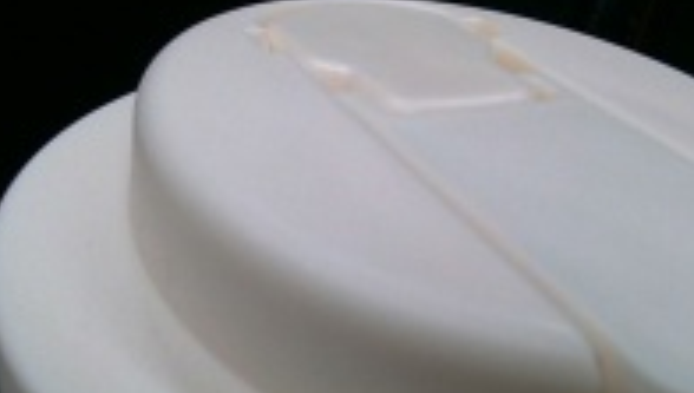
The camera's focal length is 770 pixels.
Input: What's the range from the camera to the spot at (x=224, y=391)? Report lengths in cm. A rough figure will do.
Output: approx. 6 cm
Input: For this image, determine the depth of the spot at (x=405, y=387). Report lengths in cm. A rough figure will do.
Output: approx. 6 cm
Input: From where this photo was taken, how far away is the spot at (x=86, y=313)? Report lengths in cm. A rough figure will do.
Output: approx. 7 cm
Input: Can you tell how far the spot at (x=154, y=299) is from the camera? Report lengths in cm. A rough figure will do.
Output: approx. 7 cm
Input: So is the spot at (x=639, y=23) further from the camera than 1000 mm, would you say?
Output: yes
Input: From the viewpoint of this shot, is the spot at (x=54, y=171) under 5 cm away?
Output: no
